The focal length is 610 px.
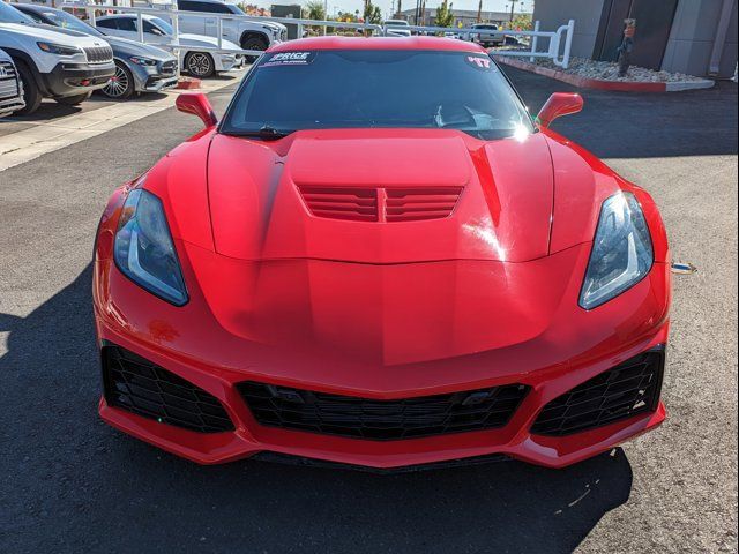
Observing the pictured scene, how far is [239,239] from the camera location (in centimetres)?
201

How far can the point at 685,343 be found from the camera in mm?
2889

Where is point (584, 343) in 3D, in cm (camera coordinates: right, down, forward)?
(61, 19, 171)

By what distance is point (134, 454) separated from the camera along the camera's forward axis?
6.86 feet

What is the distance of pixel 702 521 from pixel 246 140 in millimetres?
2258

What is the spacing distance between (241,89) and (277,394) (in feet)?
6.85

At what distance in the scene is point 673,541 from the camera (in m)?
1.76

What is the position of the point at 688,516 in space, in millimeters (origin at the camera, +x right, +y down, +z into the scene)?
(968, 726, 1846)

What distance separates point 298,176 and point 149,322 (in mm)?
830

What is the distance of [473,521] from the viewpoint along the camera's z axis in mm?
1855

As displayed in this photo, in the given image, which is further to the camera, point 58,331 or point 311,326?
point 58,331

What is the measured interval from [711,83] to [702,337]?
12.3 meters

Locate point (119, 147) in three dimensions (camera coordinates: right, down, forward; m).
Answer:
(-2.89, -1.50, 7.03)

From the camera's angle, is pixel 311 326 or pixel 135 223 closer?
pixel 311 326

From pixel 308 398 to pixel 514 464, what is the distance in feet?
2.73

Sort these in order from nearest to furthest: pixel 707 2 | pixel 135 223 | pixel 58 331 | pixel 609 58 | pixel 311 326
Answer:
pixel 311 326, pixel 135 223, pixel 58 331, pixel 707 2, pixel 609 58

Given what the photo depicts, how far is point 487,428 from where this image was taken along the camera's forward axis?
1748mm

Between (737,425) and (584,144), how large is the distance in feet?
19.3

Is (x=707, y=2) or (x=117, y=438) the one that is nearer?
(x=117, y=438)

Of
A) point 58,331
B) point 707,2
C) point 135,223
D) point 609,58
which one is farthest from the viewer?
point 609,58

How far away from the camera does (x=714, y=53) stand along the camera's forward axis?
46.6ft

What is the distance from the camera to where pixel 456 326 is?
1694 millimetres

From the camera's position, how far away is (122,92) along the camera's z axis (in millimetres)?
10602
